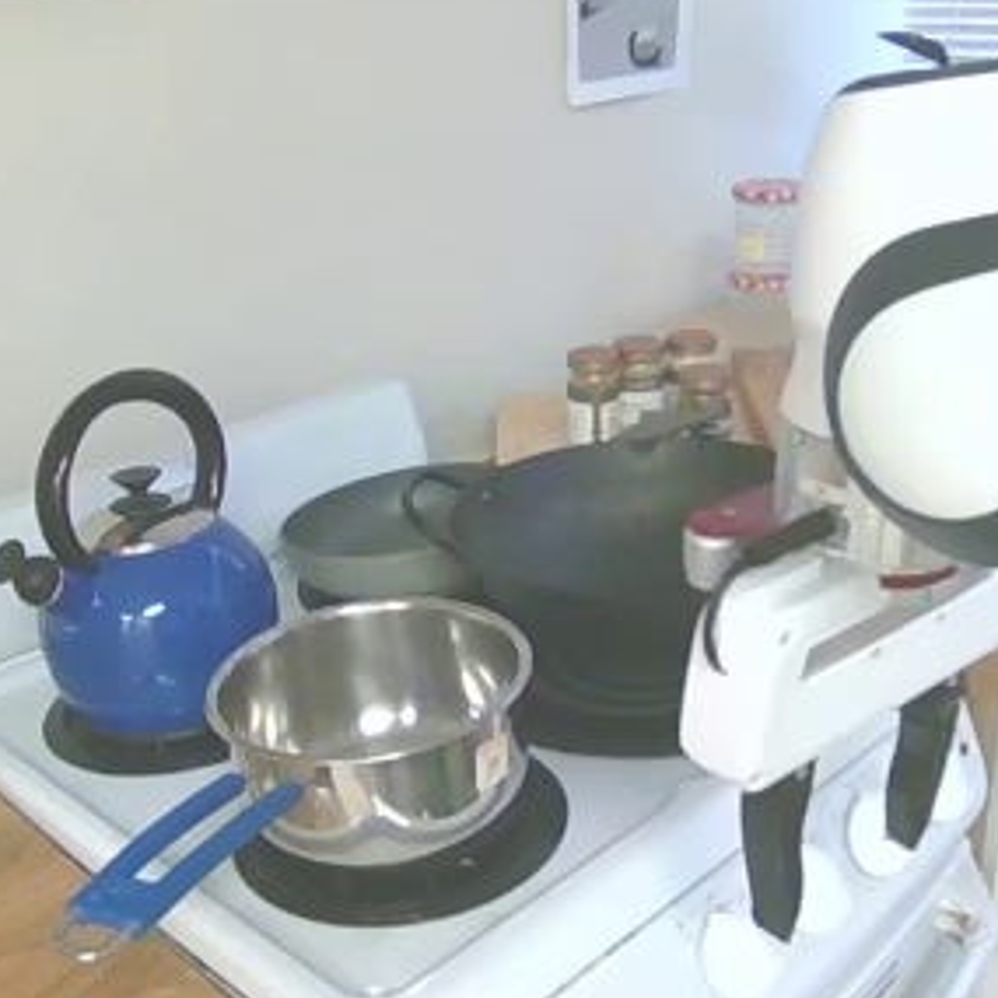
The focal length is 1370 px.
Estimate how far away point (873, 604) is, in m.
0.538
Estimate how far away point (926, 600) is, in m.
0.562
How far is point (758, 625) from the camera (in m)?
0.497
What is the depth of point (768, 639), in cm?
49.6
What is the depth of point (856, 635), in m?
0.536
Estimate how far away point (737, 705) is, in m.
0.505
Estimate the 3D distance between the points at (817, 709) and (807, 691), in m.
0.013
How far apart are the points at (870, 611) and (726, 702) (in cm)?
7.6
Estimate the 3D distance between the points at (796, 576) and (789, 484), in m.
0.040
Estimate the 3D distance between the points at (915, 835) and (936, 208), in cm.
30.6
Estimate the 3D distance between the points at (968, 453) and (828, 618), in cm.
15.3
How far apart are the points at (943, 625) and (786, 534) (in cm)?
11.0
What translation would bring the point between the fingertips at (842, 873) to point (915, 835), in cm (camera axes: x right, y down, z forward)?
3.8, -1.4, 1.3
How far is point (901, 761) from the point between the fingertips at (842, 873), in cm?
5.8
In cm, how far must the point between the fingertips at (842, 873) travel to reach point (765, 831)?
7.2
